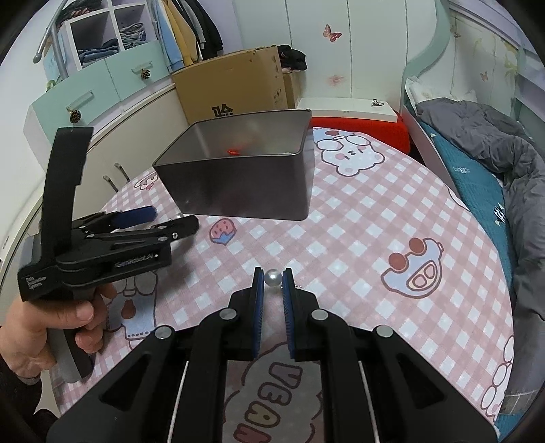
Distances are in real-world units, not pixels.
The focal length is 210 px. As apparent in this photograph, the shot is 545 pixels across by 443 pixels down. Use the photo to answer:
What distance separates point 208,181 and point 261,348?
5.33 inches

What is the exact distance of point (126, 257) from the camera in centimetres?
10.9

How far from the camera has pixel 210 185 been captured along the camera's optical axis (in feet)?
0.565

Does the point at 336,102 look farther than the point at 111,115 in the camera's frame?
Yes

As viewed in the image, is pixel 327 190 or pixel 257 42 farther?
pixel 257 42

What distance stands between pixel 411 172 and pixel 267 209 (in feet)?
0.564

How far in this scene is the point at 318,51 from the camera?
1.037m

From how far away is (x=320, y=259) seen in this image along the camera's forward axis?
0.160m

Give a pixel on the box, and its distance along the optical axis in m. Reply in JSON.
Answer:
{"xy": [245, 187], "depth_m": 0.166}

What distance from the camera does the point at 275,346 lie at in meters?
0.122

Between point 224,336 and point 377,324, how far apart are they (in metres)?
0.105

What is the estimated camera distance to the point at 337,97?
4.168ft

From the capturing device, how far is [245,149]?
0.812ft

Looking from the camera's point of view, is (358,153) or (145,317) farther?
(358,153)

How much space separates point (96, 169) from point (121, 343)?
68.1 centimetres

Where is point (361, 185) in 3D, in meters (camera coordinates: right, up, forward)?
(0.093, 0.037, 0.202)

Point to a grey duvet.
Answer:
(494, 153)

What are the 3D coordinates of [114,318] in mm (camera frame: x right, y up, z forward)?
(-154, -94, 147)

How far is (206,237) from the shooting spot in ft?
0.636
